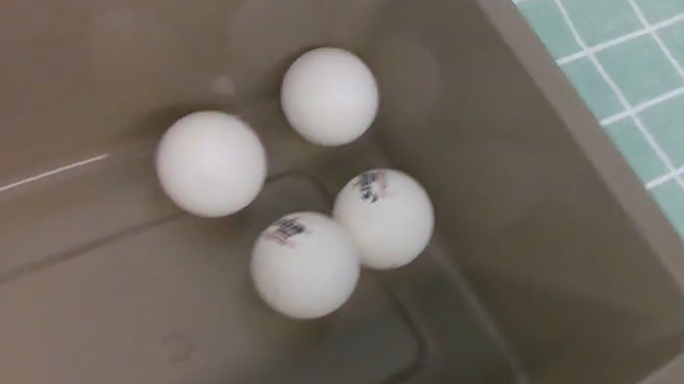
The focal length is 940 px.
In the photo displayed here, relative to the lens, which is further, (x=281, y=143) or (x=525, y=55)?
(x=281, y=143)

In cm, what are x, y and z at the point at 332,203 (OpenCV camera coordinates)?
(-0.4, 0.5, 40.0)

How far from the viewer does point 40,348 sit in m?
0.34

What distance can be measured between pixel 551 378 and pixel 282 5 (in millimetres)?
180

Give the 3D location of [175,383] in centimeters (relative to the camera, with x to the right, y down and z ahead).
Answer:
(-5.9, 6.9, 34.2)

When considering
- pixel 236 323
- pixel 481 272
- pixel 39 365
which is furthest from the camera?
pixel 481 272

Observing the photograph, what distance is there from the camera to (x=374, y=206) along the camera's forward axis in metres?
0.36

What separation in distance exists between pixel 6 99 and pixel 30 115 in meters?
0.01

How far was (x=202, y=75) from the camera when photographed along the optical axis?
0.38 metres

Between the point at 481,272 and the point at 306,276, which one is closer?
the point at 306,276

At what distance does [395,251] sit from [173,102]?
0.345 ft

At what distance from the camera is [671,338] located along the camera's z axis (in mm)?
314

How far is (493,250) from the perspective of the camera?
382mm

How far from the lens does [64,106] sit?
0.35m

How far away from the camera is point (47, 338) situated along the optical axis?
33.9 cm

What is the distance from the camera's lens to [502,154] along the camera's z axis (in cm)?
36.7

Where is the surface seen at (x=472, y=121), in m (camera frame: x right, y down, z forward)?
(0.052, -0.028, 0.374)

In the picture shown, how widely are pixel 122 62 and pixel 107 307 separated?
0.288 ft

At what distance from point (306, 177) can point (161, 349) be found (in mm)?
99

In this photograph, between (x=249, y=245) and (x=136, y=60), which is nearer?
(x=136, y=60)

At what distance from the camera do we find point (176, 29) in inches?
13.94

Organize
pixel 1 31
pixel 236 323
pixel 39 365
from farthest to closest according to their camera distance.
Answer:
1. pixel 236 323
2. pixel 39 365
3. pixel 1 31

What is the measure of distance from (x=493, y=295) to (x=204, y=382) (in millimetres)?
123
